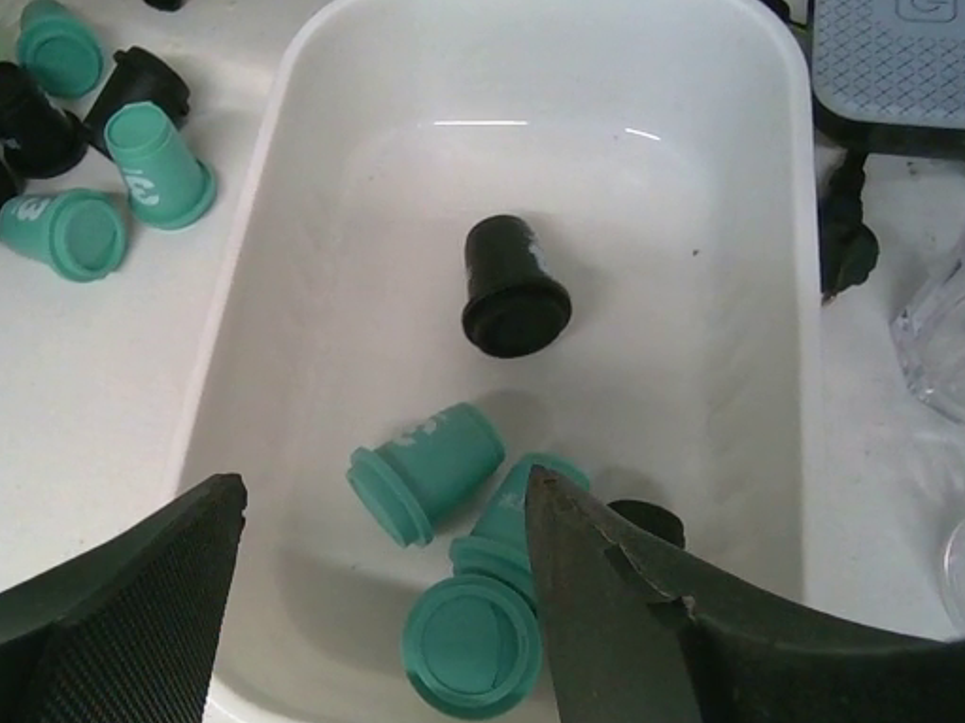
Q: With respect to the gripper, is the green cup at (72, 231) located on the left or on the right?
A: left
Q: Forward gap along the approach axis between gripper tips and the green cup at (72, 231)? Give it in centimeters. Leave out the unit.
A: 15
